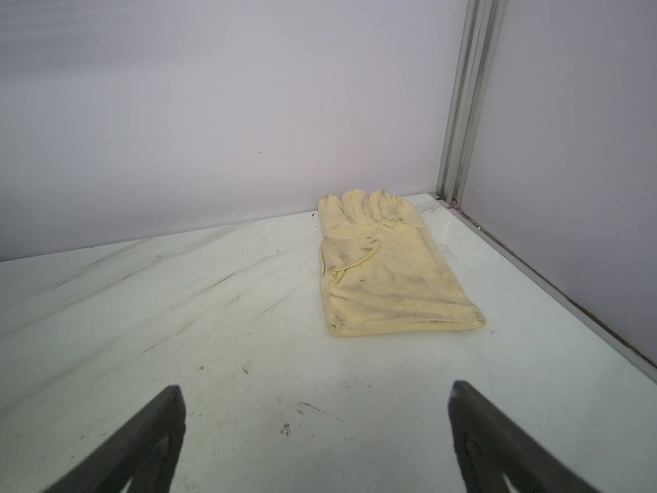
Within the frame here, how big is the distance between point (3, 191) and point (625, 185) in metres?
0.69

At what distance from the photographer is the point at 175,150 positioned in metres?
0.36

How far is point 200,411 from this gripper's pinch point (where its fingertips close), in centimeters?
14.4

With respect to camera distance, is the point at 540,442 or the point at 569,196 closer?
the point at 540,442

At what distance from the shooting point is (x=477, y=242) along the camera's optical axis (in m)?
0.34

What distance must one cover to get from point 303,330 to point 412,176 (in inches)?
12.85

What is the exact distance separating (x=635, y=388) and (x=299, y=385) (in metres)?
0.23

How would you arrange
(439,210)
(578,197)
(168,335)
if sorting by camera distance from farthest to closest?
(439,210)
(578,197)
(168,335)

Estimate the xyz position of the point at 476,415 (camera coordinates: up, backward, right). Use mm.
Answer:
(-45, -84, 42)

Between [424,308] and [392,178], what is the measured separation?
0.26m

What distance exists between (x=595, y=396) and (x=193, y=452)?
0.889 ft

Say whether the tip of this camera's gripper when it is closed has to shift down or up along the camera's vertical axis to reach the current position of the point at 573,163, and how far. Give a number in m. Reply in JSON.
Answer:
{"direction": "up", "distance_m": 0.129}

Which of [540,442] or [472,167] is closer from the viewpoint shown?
[540,442]

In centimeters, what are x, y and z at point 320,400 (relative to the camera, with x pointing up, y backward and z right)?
(-10.2, -19.9, -0.7)

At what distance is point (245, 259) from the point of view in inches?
12.96

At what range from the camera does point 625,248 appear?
0.27 m

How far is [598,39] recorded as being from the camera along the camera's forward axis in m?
0.26

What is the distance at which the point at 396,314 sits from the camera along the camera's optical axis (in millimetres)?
245

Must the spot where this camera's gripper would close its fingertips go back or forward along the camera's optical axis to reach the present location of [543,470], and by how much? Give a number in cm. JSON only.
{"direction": "back", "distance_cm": 3.2}

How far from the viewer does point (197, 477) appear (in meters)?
0.16

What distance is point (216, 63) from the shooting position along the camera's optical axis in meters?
0.32

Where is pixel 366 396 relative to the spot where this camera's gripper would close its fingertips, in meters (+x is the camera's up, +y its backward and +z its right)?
(-0.051, -0.105, 0.031)

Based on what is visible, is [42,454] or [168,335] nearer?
[42,454]

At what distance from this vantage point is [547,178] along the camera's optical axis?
0.33m

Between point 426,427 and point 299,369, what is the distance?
0.09 meters

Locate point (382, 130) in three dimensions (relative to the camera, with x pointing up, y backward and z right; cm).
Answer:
(16.2, -41.4, 7.9)

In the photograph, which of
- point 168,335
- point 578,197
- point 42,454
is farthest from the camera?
point 578,197
